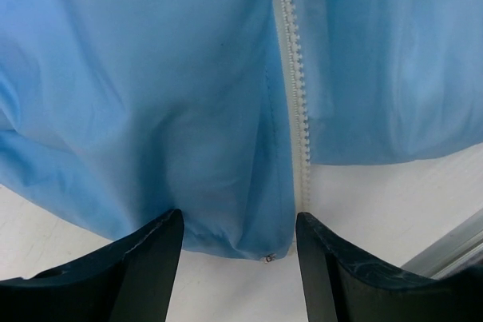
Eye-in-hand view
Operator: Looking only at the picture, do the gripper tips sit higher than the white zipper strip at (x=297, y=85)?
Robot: no
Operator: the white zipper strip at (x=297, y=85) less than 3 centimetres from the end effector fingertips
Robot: no
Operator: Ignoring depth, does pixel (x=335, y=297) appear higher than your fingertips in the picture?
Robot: no
